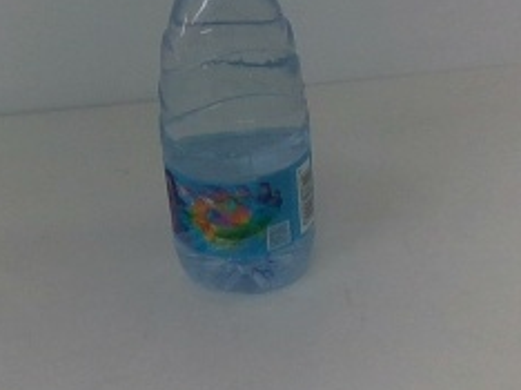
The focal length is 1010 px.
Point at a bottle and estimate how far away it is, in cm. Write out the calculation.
Pixel: (232, 83)
Edge pixels: (161, 106), (303, 96)
Apparent span = sqrt((303 - 161)**2 + (106 - 96)**2) = 142 px
Actual span ~ 6.0 cm
Depth = focal length * actual span / apparent span = 1010 * 6.0 / 142 = 42.7 cm
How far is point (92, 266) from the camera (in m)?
0.484
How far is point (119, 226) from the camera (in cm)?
51.8
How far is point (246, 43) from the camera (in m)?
0.405
